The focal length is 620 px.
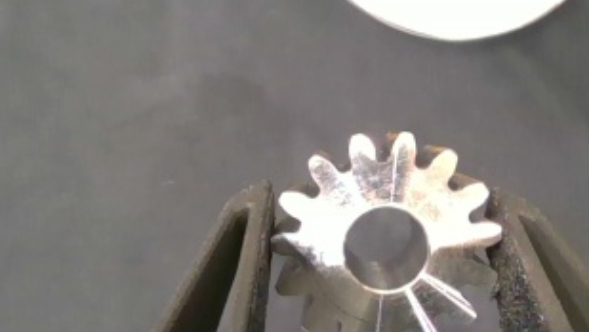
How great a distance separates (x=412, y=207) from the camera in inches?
4.28

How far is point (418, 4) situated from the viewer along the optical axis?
0.900ft

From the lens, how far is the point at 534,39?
278 mm

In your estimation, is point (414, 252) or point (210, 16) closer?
point (414, 252)

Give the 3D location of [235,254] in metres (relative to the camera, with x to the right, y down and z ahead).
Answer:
(-0.010, 0.015, 0.103)

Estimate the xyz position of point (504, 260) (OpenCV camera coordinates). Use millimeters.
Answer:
(36, 16, 104)

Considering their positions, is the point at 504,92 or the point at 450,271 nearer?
the point at 450,271

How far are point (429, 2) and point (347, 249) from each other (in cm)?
19.0

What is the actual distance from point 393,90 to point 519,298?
18.8 centimetres

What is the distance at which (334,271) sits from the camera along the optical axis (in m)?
0.108

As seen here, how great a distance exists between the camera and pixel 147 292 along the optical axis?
26.6 centimetres

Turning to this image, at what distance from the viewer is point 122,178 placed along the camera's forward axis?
0.891ft

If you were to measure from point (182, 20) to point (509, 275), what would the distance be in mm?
213

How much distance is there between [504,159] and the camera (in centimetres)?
27.3

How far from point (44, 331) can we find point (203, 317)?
20.3 cm

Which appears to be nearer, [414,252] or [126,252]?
[414,252]

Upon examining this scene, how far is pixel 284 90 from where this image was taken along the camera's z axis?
0.905 ft

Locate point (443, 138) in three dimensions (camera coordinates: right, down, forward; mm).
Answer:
(66, -12, 274)

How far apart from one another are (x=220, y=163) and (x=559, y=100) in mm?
154

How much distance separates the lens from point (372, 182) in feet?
0.360

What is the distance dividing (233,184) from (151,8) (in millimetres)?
84
